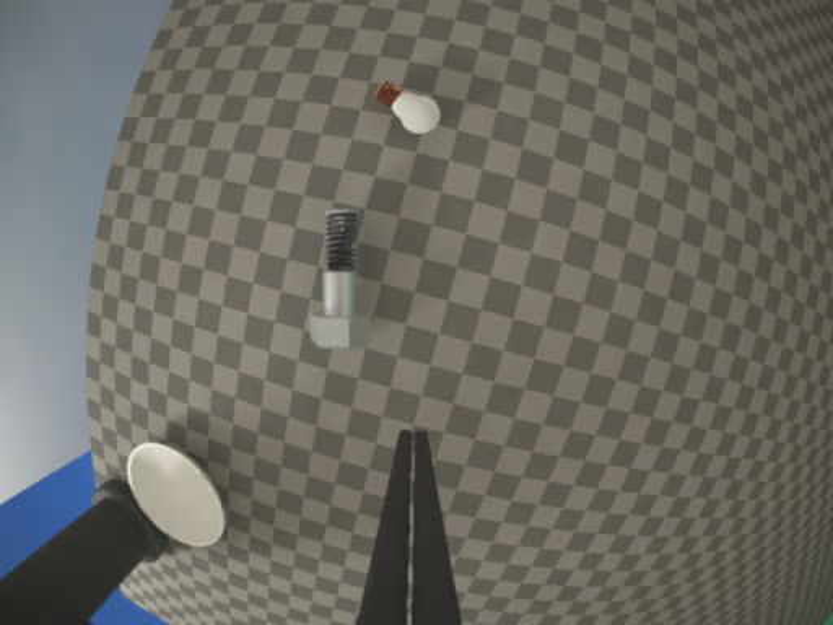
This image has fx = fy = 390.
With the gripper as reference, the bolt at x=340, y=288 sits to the left.
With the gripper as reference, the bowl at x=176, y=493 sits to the left.
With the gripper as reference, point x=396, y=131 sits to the left.
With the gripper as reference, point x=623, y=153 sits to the right.
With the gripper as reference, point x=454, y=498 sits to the right.
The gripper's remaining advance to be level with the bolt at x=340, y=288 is 5 centimeters.
